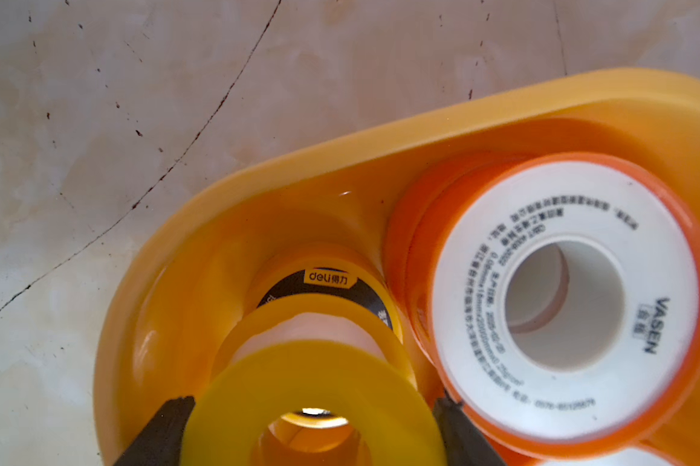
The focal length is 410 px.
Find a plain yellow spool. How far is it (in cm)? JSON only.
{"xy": [310, 378], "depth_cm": 8.0}
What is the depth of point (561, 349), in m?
0.103
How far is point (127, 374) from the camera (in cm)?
8.3
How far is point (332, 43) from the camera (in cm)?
13.9
